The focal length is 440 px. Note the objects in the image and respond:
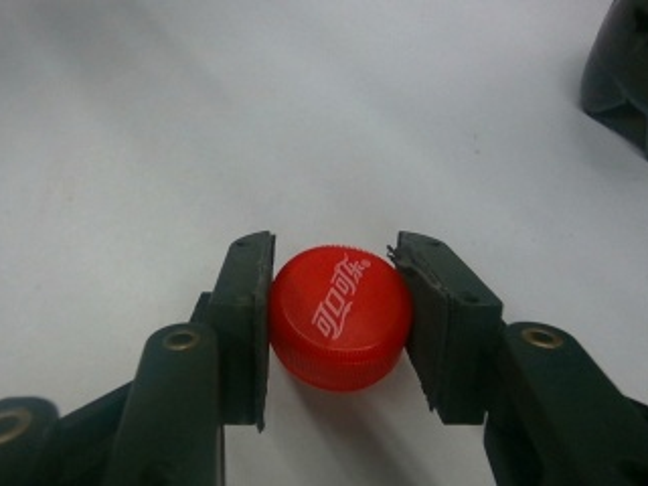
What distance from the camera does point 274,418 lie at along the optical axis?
108 millimetres

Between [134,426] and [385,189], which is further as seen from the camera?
[385,189]

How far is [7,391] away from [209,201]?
0.077m

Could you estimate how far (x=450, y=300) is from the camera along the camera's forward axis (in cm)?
7.5

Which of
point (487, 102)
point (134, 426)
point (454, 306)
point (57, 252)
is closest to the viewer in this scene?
point (134, 426)

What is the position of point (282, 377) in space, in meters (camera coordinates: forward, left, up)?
(0.110, 0.011, -0.034)

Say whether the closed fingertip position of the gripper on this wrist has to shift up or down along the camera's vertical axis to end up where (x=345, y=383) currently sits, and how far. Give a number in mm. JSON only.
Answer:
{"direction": "down", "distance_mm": 20}

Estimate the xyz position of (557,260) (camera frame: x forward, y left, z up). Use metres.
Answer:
(0.127, -0.065, -0.005)

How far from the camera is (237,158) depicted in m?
0.146

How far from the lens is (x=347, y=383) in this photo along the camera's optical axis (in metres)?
0.082

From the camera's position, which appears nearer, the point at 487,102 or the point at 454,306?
the point at 454,306

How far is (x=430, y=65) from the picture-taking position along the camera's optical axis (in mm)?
164

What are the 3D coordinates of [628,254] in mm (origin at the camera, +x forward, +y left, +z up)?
(127, -84, -3)

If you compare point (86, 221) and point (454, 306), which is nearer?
point (454, 306)

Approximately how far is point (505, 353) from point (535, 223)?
2.99 inches

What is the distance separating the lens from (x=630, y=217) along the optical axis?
133mm

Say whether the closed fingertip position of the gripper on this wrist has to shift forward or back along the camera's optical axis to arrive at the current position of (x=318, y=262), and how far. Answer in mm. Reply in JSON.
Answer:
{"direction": "back", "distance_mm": 22}

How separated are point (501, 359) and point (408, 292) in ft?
0.080

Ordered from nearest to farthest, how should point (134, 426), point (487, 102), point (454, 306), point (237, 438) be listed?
1. point (134, 426)
2. point (454, 306)
3. point (237, 438)
4. point (487, 102)

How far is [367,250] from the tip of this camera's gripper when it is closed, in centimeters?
2.1

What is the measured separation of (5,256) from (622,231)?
18.5 centimetres

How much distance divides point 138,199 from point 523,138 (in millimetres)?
127

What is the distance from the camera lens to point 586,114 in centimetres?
15.1

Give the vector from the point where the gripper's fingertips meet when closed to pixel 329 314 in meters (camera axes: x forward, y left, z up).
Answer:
(-0.029, 0.000, -0.007)

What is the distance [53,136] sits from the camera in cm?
15.3

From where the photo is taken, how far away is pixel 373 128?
151mm

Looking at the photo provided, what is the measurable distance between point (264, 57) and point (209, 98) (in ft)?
0.092
